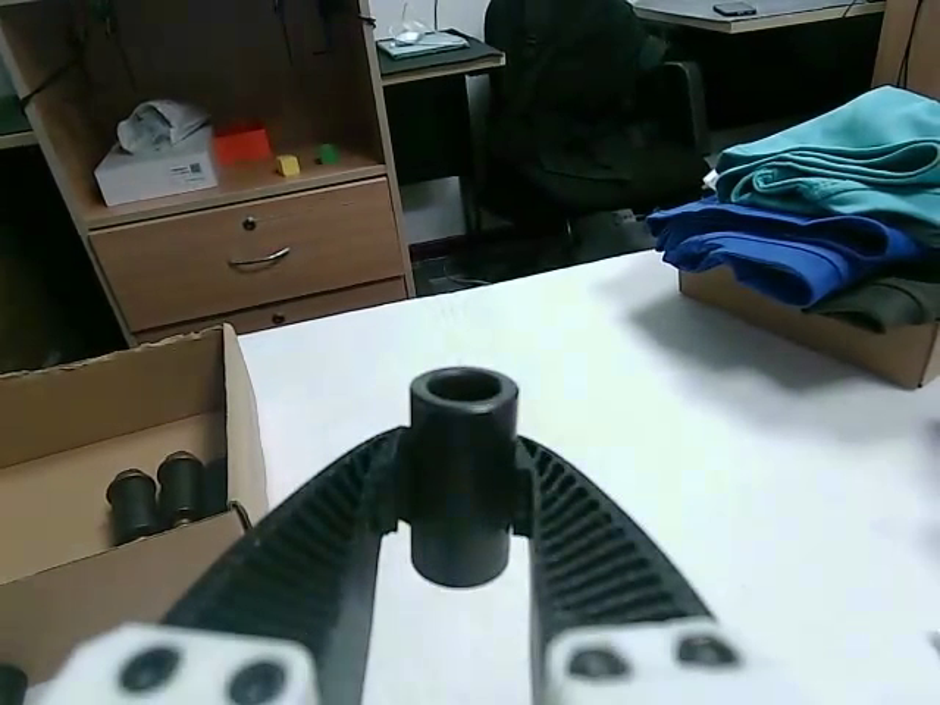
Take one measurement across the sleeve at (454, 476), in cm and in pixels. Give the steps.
Real span ≈ 2.1 cm
Edges: (406, 474), (518, 480)
Apparent span = √((518 - 406)² + (480 - 474)²) = 112 px
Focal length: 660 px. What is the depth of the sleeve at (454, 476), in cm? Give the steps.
Distance = focal length · real span / apparent span = 660 · 2.1 / 112 = 12.4 cm
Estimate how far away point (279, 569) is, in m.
0.093
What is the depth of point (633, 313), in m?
0.399
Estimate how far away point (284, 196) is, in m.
1.004
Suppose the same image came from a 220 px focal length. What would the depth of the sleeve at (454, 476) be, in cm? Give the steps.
Distance = focal length · real span / apparent span = 220 · 2.1 / 112 = 4.1 cm
